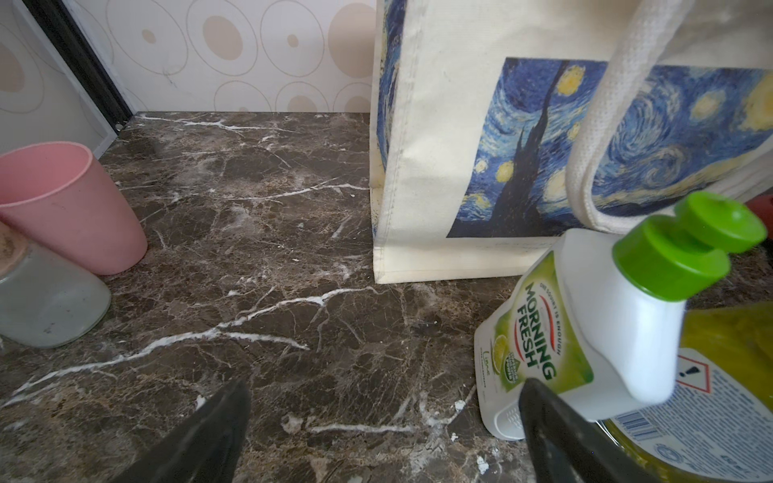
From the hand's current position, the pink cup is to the left.
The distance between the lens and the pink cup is 21.0 cm.
